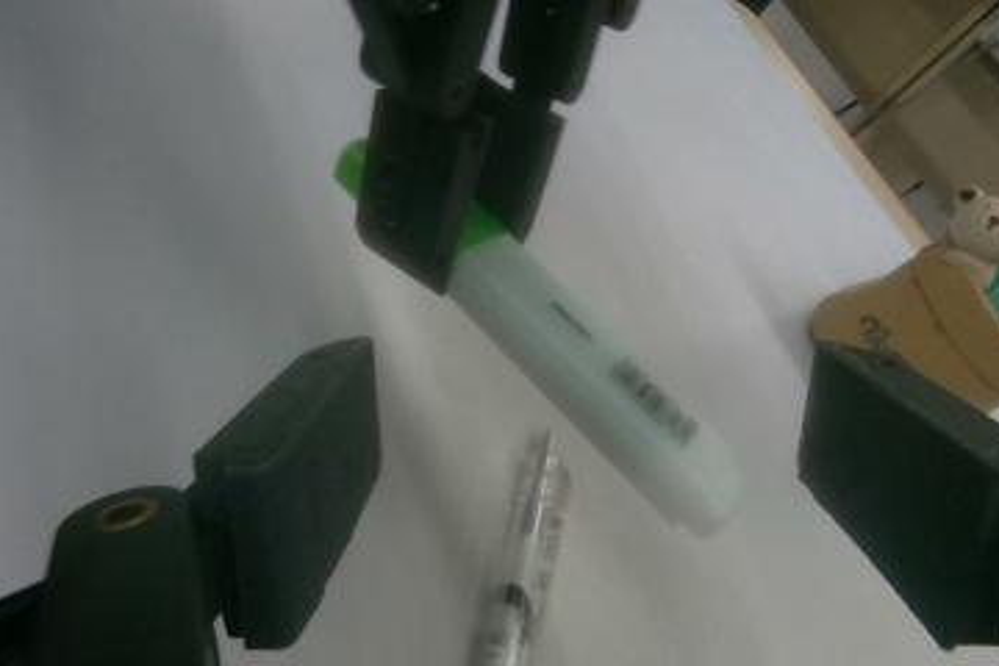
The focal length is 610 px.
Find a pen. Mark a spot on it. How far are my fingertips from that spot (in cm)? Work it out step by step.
Where the fingertips would meet: at (582, 368), depth ≈ 11.2 cm
Pen: at (536, 525), depth ≈ 18.4 cm
Forward = object depth − fingertip depth = 18.4 − 11.2 = 7.2 cm
Right of the fingertips ≈ -0.8 cm
Down from the fingertips ≈ 5.2 cm
Distance = √(forward² + right² + down²) = √(7.2² + (-0.8)² + 5.2²) = 8.9 cm
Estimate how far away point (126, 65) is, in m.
0.206
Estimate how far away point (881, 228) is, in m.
0.418
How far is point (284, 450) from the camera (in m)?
0.067
